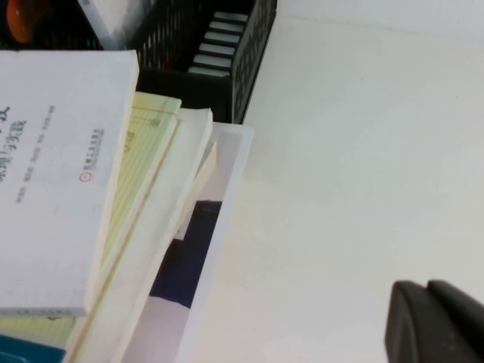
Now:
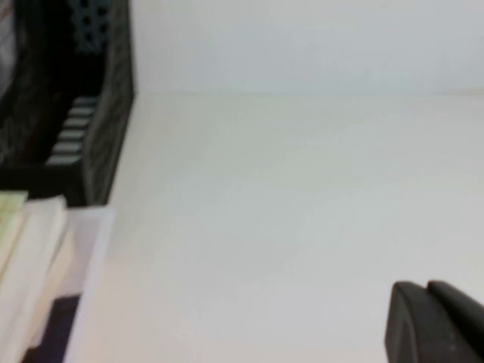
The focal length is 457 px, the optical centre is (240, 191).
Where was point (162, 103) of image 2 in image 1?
[301, 27]
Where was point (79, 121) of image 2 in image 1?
[218, 36]
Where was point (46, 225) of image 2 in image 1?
[198, 133]
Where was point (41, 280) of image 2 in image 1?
[190, 183]
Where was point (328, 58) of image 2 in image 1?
out of view
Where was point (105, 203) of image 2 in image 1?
[239, 122]
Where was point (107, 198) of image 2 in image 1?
[241, 117]
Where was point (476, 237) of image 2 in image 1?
out of view
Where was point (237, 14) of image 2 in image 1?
out of view
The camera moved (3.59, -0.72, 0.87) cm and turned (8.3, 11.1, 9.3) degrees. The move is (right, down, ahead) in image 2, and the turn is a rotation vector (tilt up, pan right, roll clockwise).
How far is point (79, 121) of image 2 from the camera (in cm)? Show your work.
Same point in image 1: (218, 36)
Lens distortion: small
Without the rotation = (218, 36) rotated by (-8.3, -11.1, -9.3) degrees = (110, 116)
Shift in x = 110 - 79 = 31 px
Pixels from centre = 110 - 240 = -130 px
Depth = (focal length * move right - pixels from centre * move ahead) / shift = (457 * 3.59 - (-130) * 0.87) / 31 = (1640.63 - (-113.1)) / 31 = 1753.73 / 31 = 56.6 cm
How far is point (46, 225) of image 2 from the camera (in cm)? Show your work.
Same point in image 1: (198, 133)
Lens distortion: small
Without the rotation = (198, 133) rotated by (-8.3, -11.1, -9.3) degrees = (103, 214)
Shift in x = 103 - 46 = 57 px
Pixels from centre = 103 - 240 = -137 px
Depth = (focal length * move right - pixels from centre * move ahead) / shift = (457 * 3.59 - (-137) * 0.87) / 57 = (1640.63 - (-119.19)) / 57 = 1759.82 / 57 = 30.9 cm
